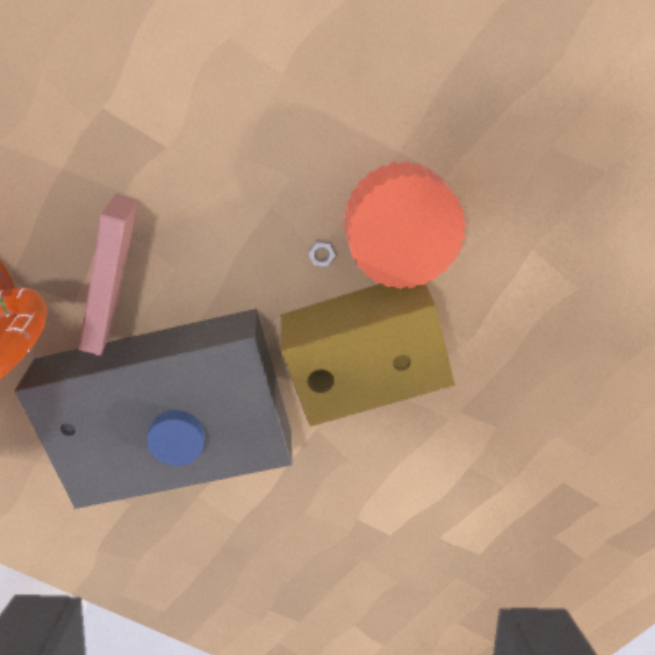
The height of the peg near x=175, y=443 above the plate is 0.3 in.
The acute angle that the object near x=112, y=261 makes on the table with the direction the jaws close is 74 degrees.
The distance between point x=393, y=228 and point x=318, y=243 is 1.3 in.
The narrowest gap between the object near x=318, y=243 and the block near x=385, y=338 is 0.7 in.
